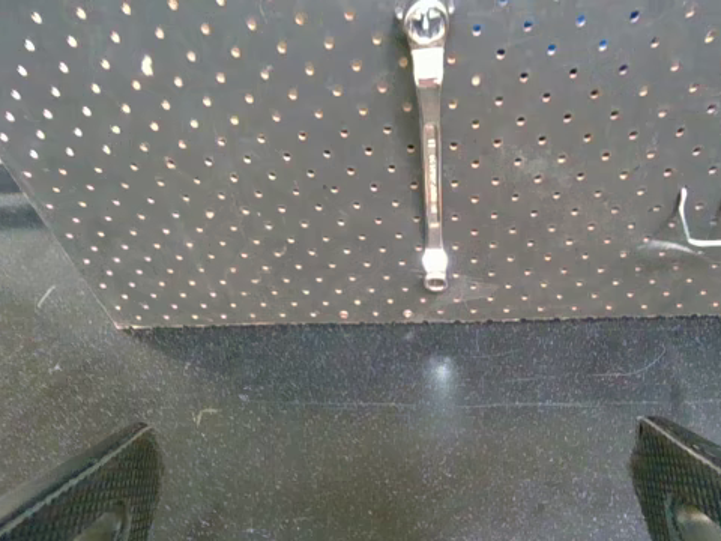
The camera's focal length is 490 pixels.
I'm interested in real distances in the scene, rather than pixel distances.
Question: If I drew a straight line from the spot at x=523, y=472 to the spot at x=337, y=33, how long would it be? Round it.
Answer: 11 in

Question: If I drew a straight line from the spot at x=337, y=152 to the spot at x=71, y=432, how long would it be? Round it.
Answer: 12 in

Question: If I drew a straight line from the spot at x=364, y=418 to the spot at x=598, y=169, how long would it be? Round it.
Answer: 9 in

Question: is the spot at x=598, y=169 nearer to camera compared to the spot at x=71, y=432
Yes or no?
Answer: Yes

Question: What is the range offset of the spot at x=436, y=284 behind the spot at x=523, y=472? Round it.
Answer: 2 in

